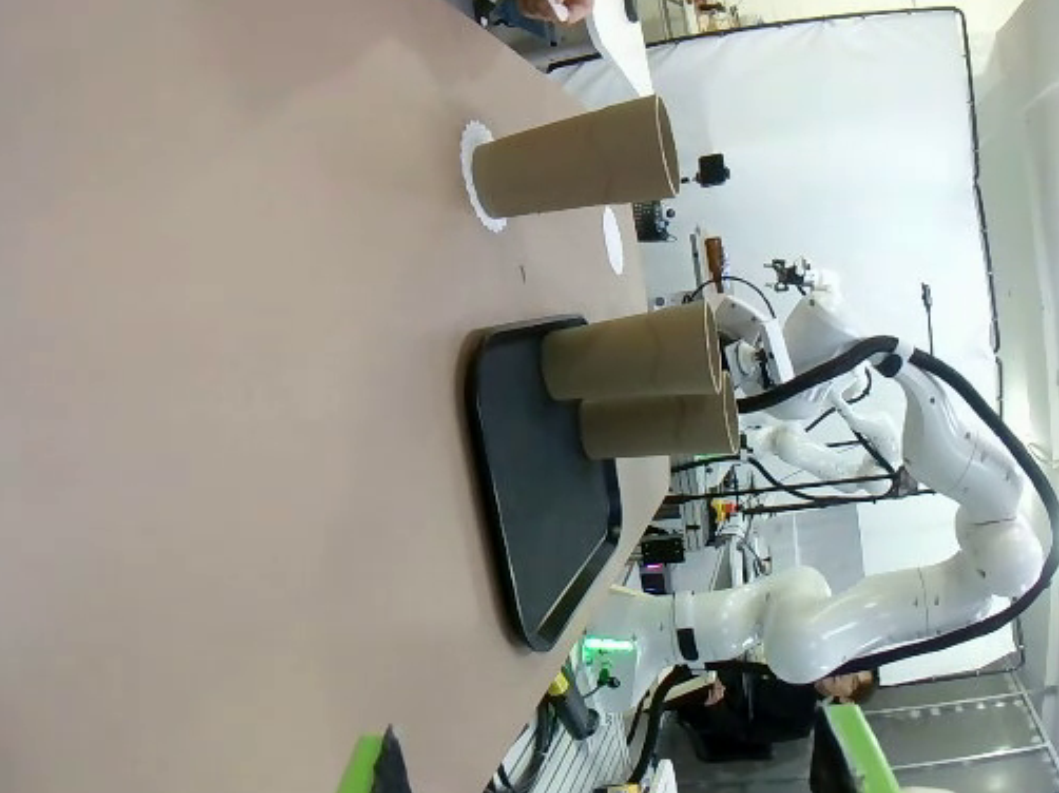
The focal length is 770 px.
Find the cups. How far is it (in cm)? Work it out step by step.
Location: (638, 349)
Opposite edges: (544, 356), (719, 347)
Span in pixels = sqrt((719 - 544)^2 + (356 - 347)^2) = 175 px
Physical span ≈ 15.9 cm
Distance from the camera = focal length * physical span / span in pixels = 770 * 15.9 / 175 = 70.0 cm
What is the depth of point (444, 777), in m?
0.447
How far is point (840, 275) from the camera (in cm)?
350.3
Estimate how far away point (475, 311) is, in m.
0.571
